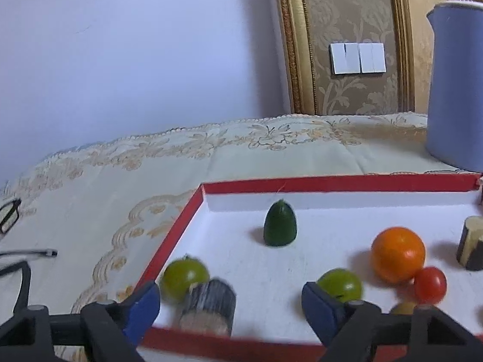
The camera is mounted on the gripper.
Is the pixel column number of the small red tomato located at (429,284) higher than that of the image's centre column?
A. no B. yes

B

After mirroring the image horizontally, which of the two has the smaller x coordinate, the dark green cone or the small red tomato located at (429,284)?
A. the small red tomato B. the dark green cone

A

When rendering a z-buffer whose values increase with distance from the camera, which has the larger value, the small red tomato located at (429,284) or the dark green cone?
A. the small red tomato B. the dark green cone

B

Which half of the photo should I crop off to remove the green tomato located at (340,284), left or right?
A. right B. left

A

